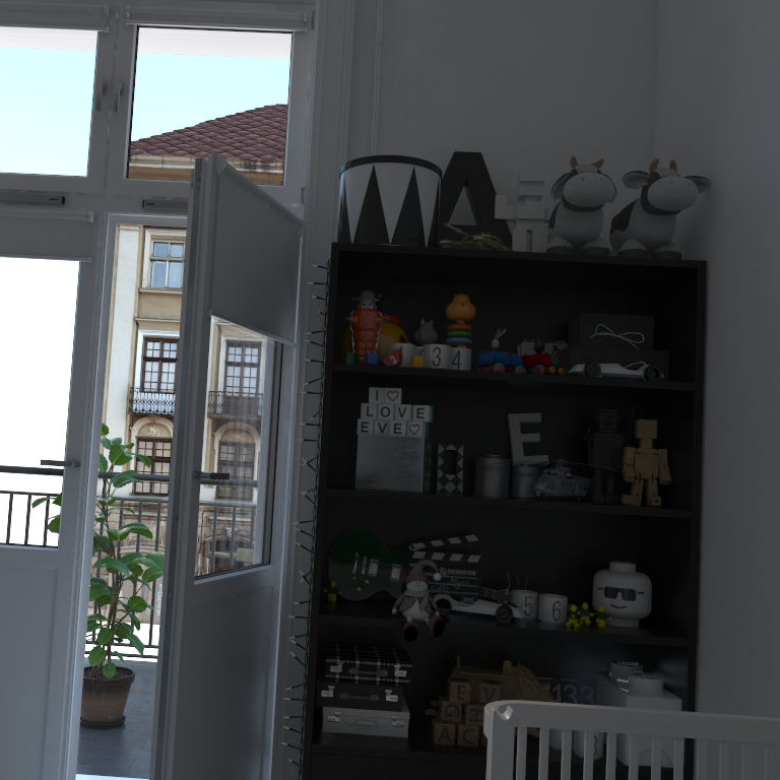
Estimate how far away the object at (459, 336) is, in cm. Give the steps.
Edges: (460, 293), (460, 370)
Physical span ≈ 19.6 cm
Span in the image = 370 − 293 = 77 px
Focal length ≈ 900 px
Depth = focal length × physical span ÷ span in the image = 900 × 19.6 ÷ 77 = 229.1 cm
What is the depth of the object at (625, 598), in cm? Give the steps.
Edges: (621, 561), (621, 626)
Physical span ≈ 16.6 cm
Span in the image = 626 − 561 = 65 px
Depth = focal length × physical span ÷ span in the image = 900 × 16.6 ÷ 65 = 229.8 cm
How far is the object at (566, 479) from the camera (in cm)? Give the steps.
Edges: (510, 471), (622, 479)
Physical span ≈ 28.6 cm
Span in the image = √((622 − 510)² + (479 − 471)²) = 112 px
Depth = focal length × physical span ÷ span in the image = 900 × 28.6 ÷ 112 = 229.8 cm
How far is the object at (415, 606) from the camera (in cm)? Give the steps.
Edges: (427, 559), (434, 637)
Physical span ≈ 18.6 cm
Span in the image = √((434 − 427)² + (637 − 559)²) = 78 px
Depth = focal length × physical span ÷ span in the image = 900 × 18.6 ÷ 78 = 214.6 cm
